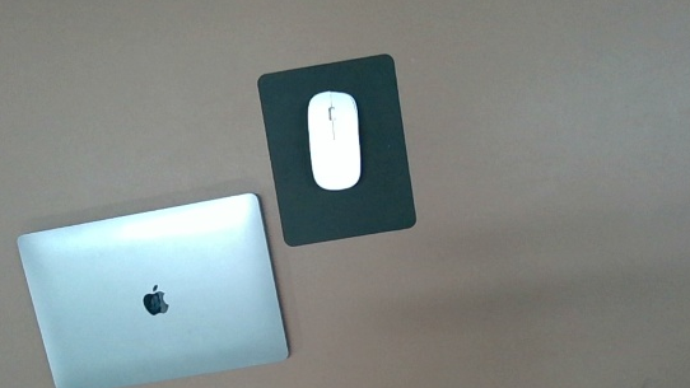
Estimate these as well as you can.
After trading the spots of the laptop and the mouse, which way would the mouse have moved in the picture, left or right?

Left.

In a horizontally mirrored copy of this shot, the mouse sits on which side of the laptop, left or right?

Left.

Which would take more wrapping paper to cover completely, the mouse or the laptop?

The laptop.

